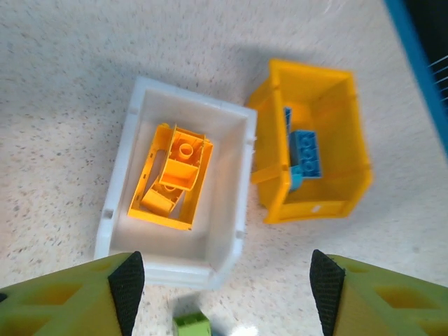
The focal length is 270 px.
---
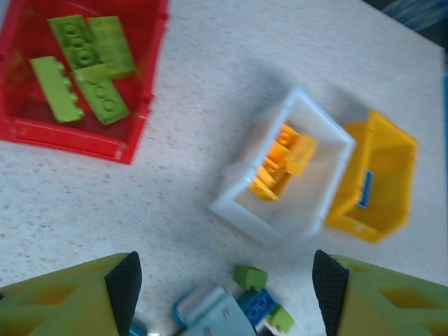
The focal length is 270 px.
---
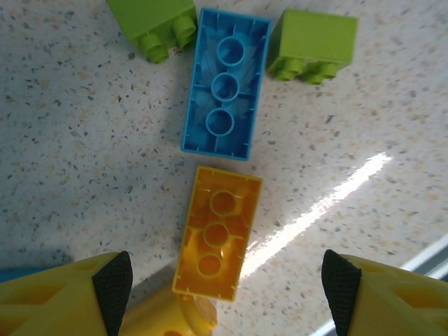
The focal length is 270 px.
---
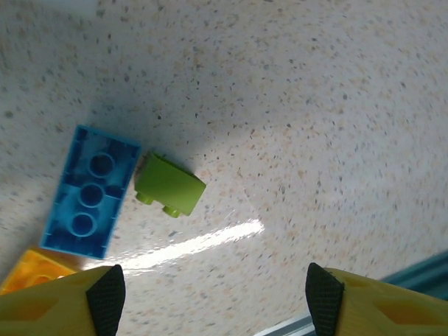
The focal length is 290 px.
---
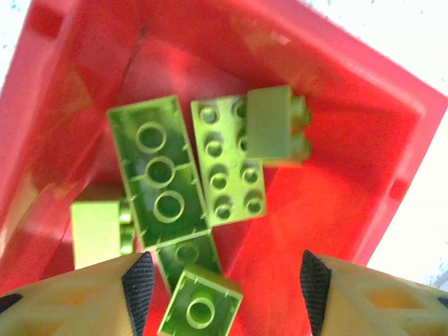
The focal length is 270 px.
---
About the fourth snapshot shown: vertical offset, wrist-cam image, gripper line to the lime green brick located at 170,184 up 0.4 cm
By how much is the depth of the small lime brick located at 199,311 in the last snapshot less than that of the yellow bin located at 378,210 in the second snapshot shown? 31.4 cm
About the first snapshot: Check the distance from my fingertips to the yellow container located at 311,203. about 24.5 cm
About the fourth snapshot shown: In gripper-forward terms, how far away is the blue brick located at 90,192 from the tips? about 5.7 cm
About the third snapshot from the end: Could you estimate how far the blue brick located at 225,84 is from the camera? about 12.7 cm
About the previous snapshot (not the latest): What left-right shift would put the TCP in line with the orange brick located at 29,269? left 9.5 cm
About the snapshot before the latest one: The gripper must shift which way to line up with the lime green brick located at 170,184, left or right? left
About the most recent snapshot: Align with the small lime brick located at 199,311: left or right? left
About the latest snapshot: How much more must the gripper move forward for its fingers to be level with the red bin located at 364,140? about 3.6 cm
